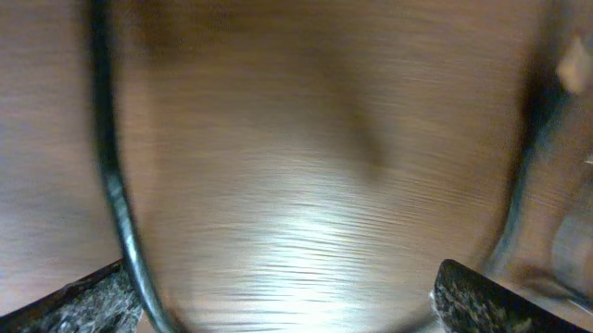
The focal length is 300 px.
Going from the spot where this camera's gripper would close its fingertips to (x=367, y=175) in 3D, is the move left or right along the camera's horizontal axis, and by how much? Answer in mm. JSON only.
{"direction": "right", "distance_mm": 25}

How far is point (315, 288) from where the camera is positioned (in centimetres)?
12.2

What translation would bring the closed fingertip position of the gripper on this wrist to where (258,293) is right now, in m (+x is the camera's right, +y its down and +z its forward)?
(-0.014, 0.015, 0.021)

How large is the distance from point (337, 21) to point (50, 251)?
106mm

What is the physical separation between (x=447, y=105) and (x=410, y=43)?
2.7 cm

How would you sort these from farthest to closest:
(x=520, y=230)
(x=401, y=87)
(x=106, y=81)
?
(x=520, y=230)
(x=401, y=87)
(x=106, y=81)

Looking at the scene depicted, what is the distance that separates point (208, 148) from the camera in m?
0.087

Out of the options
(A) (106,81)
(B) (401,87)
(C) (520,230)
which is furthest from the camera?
(C) (520,230)

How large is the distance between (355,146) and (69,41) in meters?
0.081

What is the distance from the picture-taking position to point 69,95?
0.073 meters

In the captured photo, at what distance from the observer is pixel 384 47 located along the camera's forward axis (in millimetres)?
87

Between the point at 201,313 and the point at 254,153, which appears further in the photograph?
the point at 201,313

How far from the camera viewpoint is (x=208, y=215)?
9.6 cm

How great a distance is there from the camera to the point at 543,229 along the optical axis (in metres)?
0.144

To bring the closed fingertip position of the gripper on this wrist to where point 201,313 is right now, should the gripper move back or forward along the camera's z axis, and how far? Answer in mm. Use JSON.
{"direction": "forward", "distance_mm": 18}

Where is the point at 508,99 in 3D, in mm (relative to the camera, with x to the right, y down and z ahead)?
(75, -24, 106)

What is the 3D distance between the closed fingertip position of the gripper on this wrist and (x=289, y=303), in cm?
3.5

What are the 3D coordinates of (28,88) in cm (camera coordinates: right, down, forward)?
(-6.4, -1.9, 7.0)

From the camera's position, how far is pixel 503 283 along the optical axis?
6.16 inches

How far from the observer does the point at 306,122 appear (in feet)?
0.299

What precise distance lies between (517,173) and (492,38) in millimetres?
60

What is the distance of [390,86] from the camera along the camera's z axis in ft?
0.304

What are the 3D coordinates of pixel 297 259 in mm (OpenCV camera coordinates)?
(0, 35, 113)

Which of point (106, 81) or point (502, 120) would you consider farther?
point (502, 120)

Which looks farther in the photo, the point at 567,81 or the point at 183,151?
the point at 567,81

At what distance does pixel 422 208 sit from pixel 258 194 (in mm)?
66
